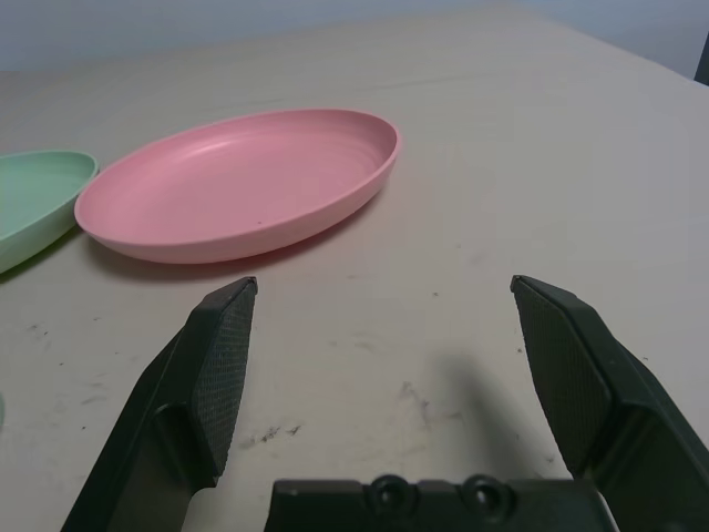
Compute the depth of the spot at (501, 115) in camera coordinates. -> Around 325 mm.
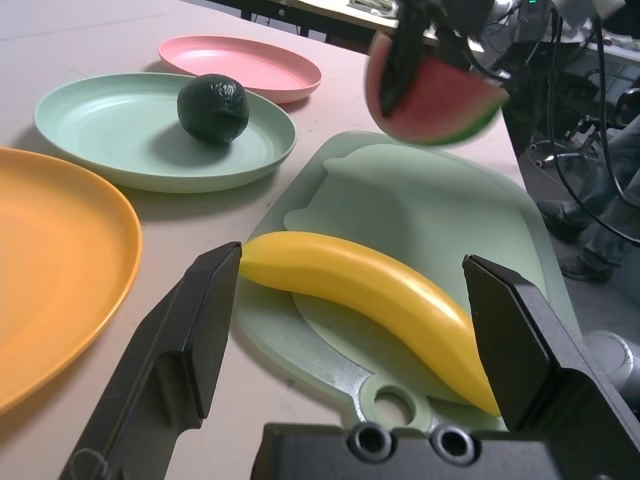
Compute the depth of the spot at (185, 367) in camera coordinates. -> Around 80 mm.
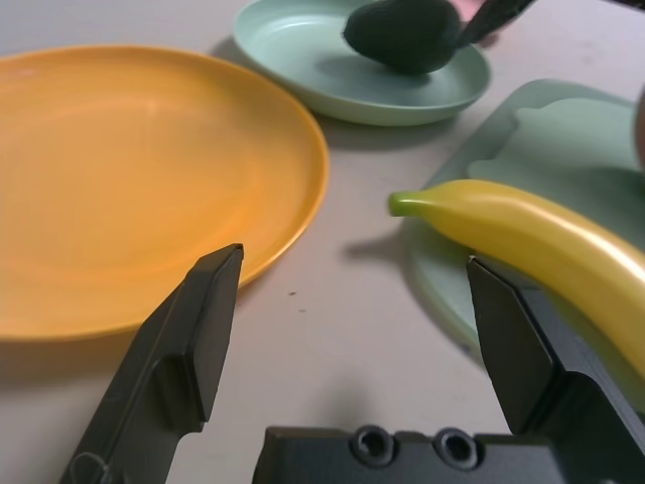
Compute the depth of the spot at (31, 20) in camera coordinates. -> Around 301 mm.
